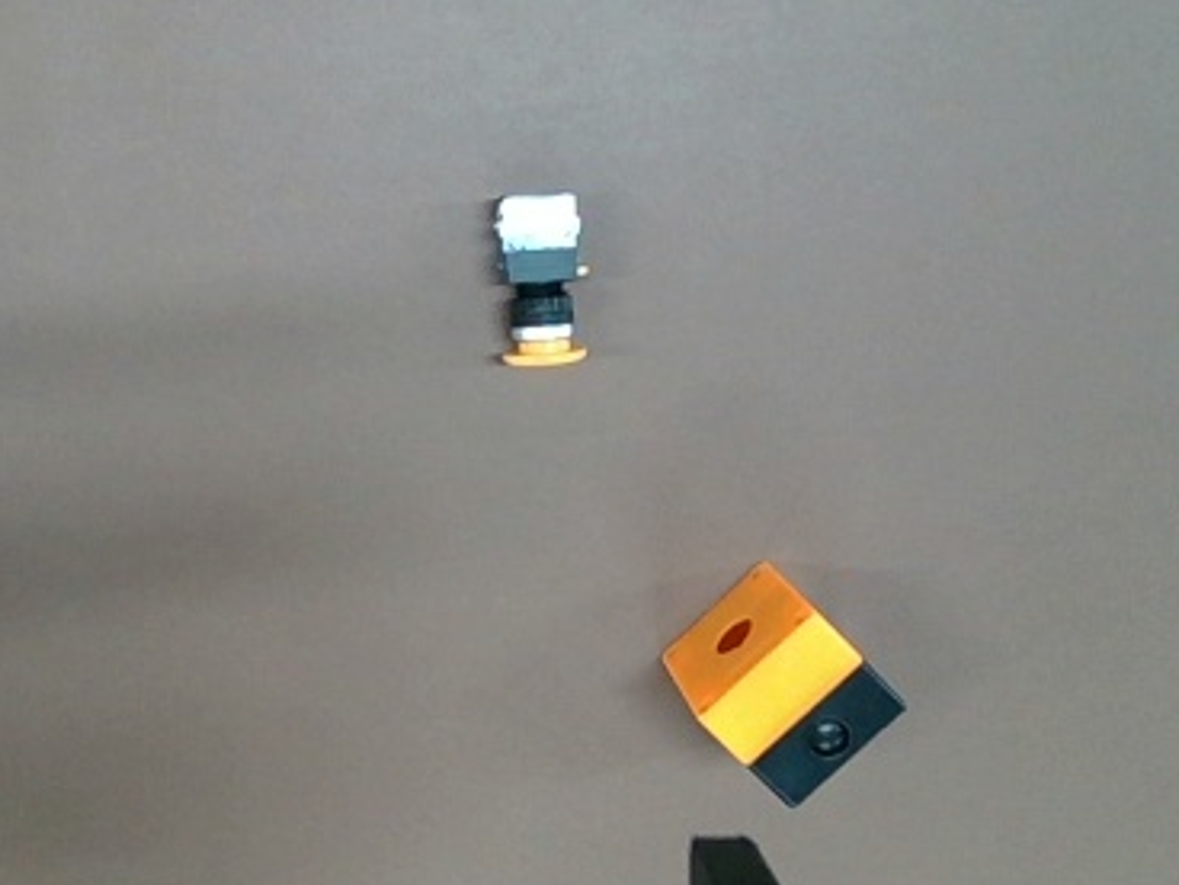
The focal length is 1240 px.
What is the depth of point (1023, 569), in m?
0.614
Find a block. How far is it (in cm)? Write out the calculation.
Pixel: (773, 681)
Edge pixels: (708, 610), (848, 760)
Span in pixels = √((848 - 708)² + (760 - 610)²) = 205 px
Actual span ≈ 9.3 cm
Distance from the camera = focal length · actual span / span in pixels = 1240 · 9.3 / 205 = 56.3 cm
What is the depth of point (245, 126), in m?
0.562
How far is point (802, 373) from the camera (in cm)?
59.1
